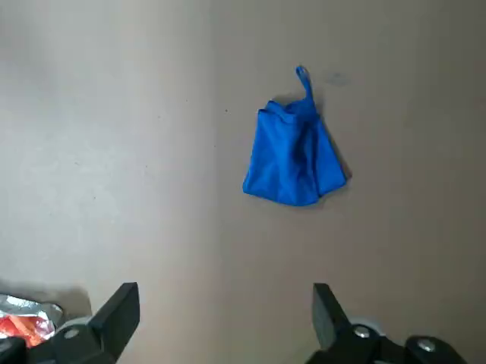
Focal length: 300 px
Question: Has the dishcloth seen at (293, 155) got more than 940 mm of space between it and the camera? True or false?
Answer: False.

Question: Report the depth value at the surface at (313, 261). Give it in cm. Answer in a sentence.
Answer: The distance between the lens and the surface at (313, 261) is 50.4 cm.

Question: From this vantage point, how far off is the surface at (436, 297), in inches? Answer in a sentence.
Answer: The surface at (436, 297) lies at roughly 20.3 in from the camera.

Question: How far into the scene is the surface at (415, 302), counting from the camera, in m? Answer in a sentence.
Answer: The depth of the surface at (415, 302) is 0.521 m.

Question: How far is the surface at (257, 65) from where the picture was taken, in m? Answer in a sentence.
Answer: The surface at (257, 65) has a depth from the camera of 0.414 m.

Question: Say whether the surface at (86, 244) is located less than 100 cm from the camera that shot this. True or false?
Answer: True.

